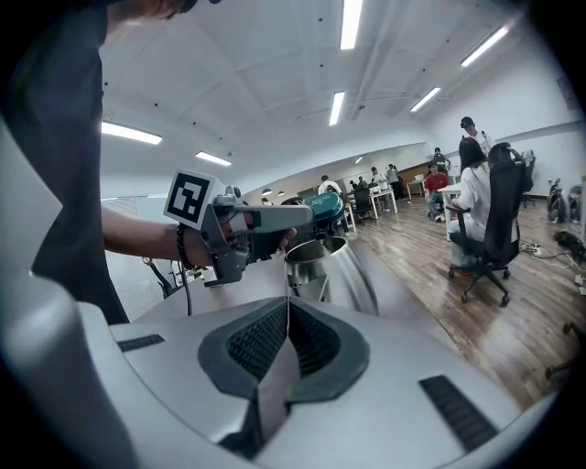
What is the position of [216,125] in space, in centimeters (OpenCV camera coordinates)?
(-197.6, -279.3, 290.4)

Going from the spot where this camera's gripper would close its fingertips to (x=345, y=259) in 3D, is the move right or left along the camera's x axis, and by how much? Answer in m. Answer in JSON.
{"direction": "right", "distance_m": 0.077}

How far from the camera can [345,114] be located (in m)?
3.470

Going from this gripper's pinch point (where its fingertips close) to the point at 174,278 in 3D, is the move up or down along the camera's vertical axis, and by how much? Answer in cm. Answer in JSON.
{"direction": "down", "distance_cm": 74.0}

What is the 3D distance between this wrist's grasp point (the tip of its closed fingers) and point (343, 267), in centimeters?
9.4

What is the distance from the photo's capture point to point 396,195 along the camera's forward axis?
4.709 meters

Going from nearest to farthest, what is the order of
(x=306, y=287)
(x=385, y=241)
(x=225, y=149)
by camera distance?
(x=306, y=287) → (x=385, y=241) → (x=225, y=149)

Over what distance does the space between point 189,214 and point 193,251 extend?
2.31 inches

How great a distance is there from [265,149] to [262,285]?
193.34 inches

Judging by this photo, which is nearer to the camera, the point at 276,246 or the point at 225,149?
the point at 276,246

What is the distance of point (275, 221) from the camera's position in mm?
175

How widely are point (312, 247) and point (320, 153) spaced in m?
4.993

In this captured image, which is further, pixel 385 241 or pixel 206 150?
pixel 206 150

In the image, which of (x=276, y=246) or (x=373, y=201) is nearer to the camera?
(x=276, y=246)

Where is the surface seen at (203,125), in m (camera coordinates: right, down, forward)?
(-2.228, -2.686, 2.691)

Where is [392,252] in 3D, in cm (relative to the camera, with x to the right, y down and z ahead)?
(157.3, 33.4, 185.7)

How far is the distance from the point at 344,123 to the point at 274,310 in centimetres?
561.9

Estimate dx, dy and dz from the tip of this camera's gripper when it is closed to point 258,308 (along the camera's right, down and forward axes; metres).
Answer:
(-0.015, 0.000, -0.020)

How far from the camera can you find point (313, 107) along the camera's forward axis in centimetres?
314.7

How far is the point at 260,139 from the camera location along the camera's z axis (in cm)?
424.2

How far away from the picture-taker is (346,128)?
3.915 m

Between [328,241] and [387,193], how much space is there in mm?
5235

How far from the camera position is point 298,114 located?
3.392 metres

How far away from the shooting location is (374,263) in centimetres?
45.6

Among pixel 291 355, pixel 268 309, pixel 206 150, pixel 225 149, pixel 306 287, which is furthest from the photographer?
pixel 225 149

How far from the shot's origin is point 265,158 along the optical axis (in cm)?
449.8

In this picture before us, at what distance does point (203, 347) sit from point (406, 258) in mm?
2248
